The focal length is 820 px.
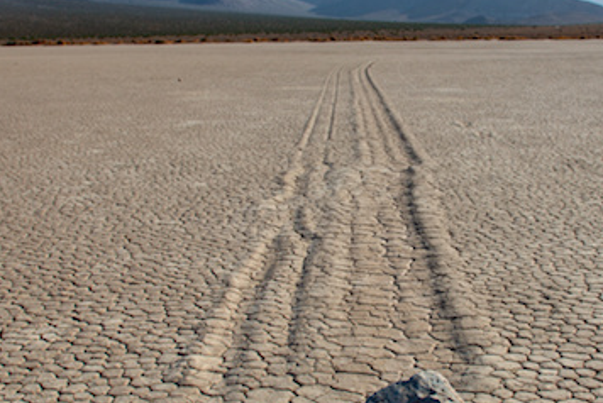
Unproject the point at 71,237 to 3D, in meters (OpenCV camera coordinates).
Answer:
(-2.04, 0.34, 7.68)

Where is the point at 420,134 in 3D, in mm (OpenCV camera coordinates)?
(1907, -1060, 12944)

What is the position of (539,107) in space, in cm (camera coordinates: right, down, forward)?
(477, -189, 1609)

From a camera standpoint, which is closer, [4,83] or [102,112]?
[102,112]

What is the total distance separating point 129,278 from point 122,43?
50.8m

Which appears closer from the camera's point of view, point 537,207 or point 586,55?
point 537,207

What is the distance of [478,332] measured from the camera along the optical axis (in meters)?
5.09

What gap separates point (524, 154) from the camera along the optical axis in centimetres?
1095

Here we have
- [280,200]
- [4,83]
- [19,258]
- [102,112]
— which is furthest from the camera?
[4,83]

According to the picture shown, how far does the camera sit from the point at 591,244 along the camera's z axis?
267 inches

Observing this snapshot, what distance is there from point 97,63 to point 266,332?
29644mm

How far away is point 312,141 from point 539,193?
4760 millimetres

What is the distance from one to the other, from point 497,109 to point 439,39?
42.0 metres

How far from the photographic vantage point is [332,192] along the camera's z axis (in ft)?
30.0

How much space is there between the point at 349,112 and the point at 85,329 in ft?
36.7

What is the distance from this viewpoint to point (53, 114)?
16.8m

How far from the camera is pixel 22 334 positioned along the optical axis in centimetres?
549

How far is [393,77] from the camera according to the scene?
24324 millimetres

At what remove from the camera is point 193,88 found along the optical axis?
21647 millimetres

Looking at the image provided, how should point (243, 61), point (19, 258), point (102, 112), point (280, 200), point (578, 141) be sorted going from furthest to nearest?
point (243, 61), point (102, 112), point (578, 141), point (280, 200), point (19, 258)

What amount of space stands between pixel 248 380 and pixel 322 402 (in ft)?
1.71

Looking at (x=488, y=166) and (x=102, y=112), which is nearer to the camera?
(x=488, y=166)

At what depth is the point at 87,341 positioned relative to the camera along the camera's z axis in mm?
5304
